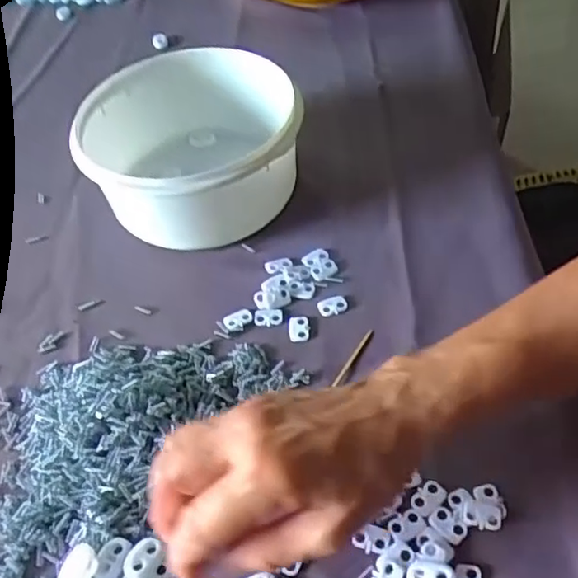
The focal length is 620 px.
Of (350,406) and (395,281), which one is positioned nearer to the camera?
(350,406)

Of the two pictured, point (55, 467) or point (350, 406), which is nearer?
point (350, 406)

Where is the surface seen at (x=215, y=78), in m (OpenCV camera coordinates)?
(-0.058, -0.165, 0.486)

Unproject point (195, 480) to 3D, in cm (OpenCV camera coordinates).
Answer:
(-4.0, 8.2, 26.4)

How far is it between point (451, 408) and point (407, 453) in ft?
0.089

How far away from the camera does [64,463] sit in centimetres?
34.2

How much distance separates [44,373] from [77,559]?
12.6 cm

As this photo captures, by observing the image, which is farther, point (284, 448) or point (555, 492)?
point (555, 492)

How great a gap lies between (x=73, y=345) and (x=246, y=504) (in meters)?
0.211

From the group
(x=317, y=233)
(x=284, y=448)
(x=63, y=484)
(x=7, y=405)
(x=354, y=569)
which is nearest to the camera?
(x=284, y=448)

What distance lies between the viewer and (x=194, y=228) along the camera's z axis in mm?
422

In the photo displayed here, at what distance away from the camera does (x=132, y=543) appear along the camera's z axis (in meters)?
0.316

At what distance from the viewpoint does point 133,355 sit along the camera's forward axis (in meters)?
0.393

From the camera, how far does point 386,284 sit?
41.3 centimetres

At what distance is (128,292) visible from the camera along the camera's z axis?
1.397 ft

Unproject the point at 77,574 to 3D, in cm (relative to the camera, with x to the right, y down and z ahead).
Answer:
(-10.4, 14.0, 30.3)

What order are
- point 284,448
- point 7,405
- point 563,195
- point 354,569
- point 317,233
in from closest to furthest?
1. point 284,448
2. point 354,569
3. point 7,405
4. point 317,233
5. point 563,195

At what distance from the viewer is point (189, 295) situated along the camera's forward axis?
420 millimetres

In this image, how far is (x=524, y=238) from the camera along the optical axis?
1.510ft

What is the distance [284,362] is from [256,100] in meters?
0.222

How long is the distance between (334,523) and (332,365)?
136mm

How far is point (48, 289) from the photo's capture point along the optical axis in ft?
1.424

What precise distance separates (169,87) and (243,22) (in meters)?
0.214
